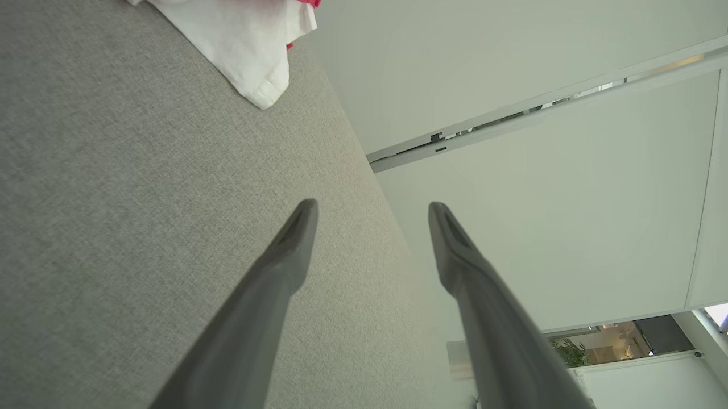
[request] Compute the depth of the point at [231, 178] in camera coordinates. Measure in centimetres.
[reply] 19.3 cm
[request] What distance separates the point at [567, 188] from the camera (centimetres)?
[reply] 87.1 cm
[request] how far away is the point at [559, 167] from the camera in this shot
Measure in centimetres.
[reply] 84.0 cm
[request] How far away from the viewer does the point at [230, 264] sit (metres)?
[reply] 0.178 m
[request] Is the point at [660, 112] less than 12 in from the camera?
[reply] nope
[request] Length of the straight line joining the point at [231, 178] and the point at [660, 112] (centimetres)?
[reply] 107.2 cm
